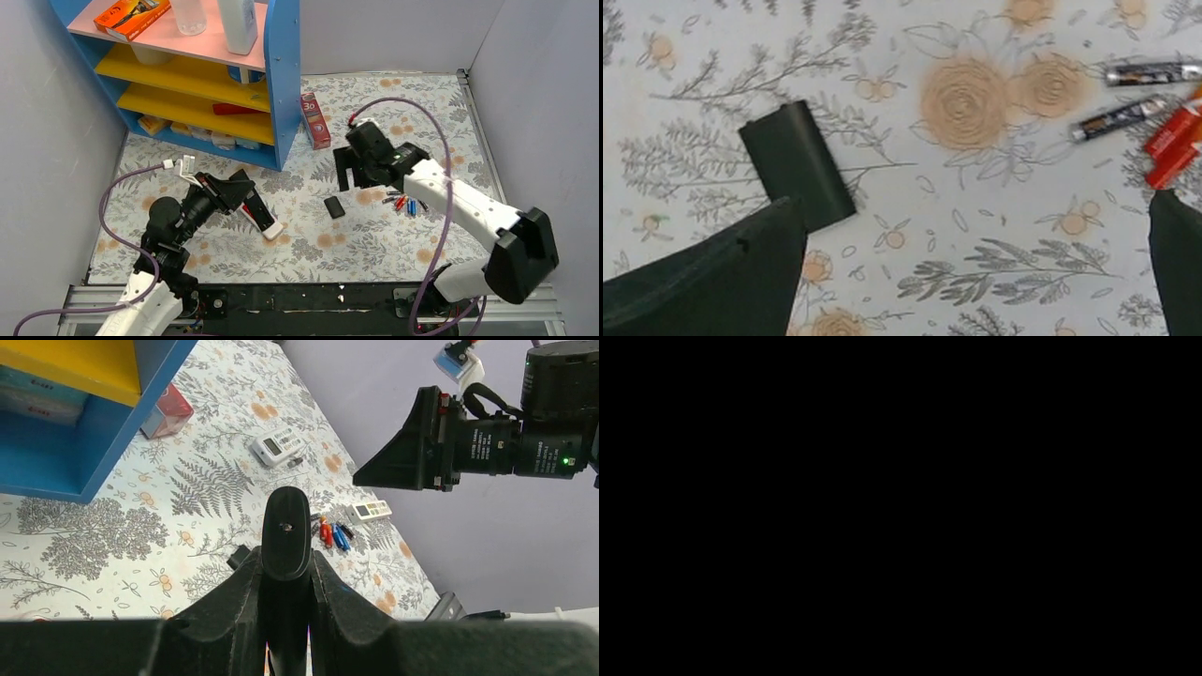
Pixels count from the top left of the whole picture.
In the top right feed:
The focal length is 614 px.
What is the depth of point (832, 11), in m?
0.286
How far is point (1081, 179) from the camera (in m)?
0.291
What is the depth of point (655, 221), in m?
0.319
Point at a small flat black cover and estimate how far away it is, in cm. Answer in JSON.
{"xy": [798, 161], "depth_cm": 29.7}
